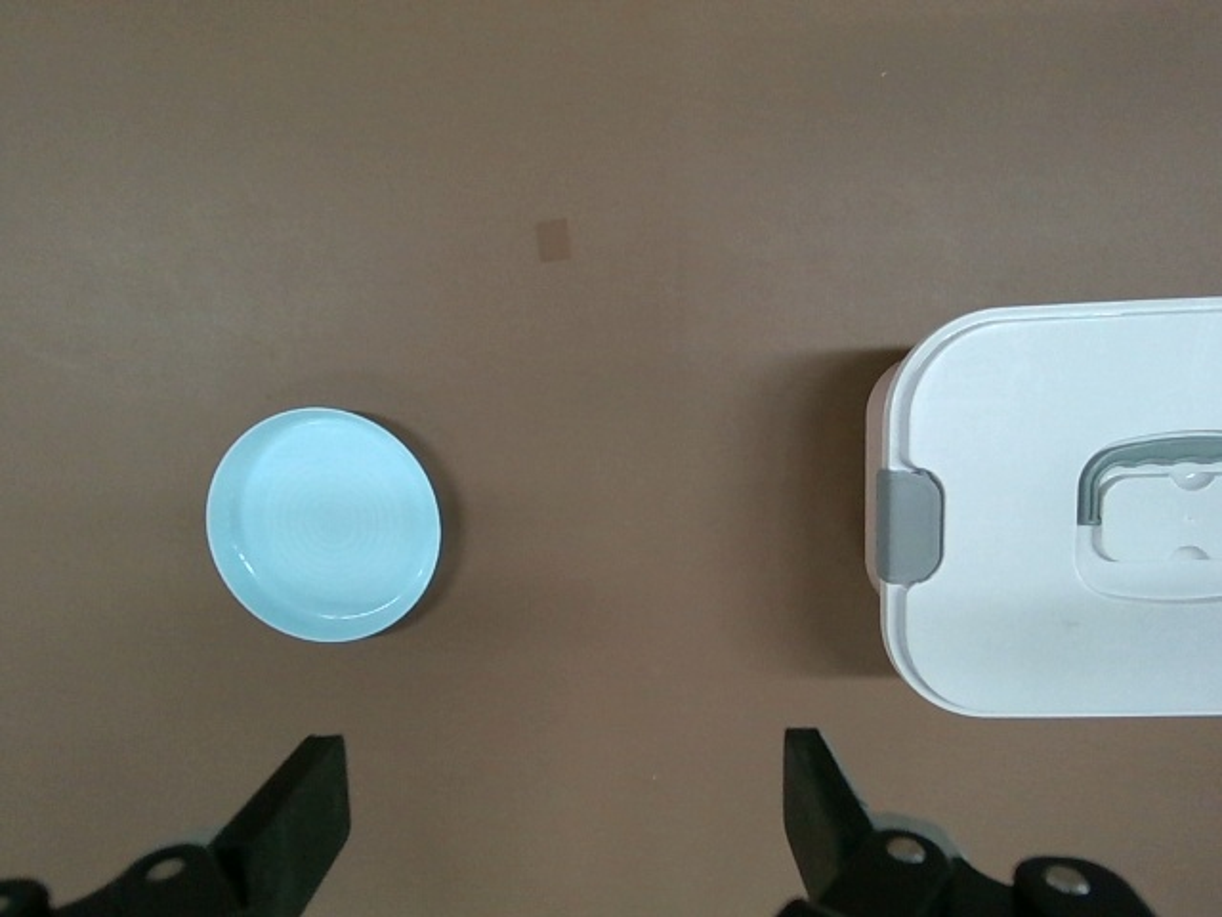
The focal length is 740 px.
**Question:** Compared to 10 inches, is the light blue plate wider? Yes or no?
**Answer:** no

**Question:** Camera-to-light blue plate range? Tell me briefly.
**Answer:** About 23.0 inches from the camera.

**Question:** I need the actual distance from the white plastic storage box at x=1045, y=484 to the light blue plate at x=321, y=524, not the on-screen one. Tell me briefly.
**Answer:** 19.9 inches

